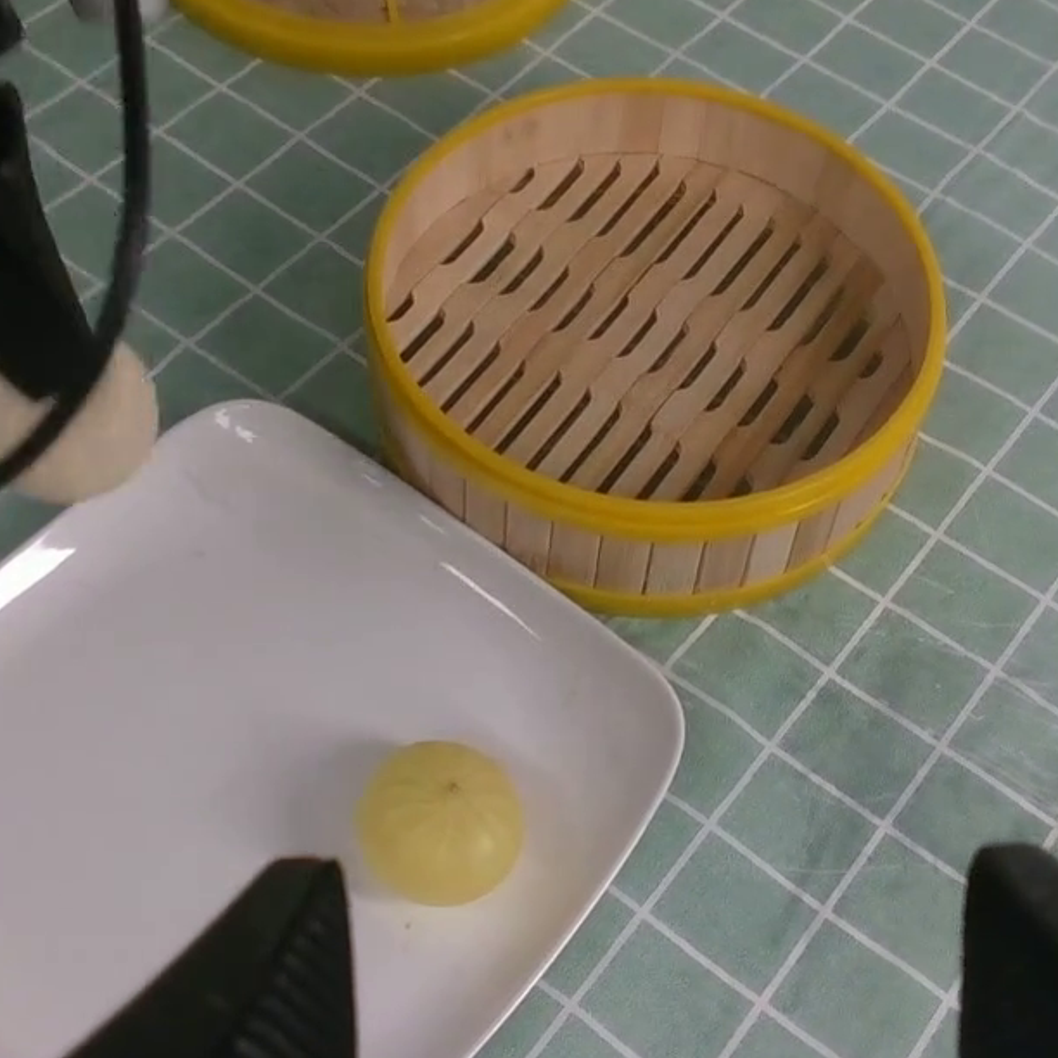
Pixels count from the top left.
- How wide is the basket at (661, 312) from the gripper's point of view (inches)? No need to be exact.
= 9
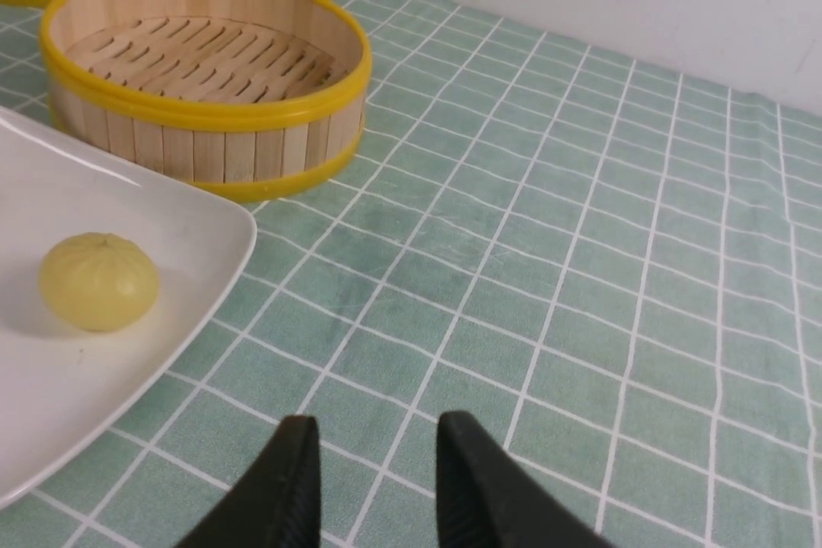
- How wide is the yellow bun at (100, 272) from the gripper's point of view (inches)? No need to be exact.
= 2
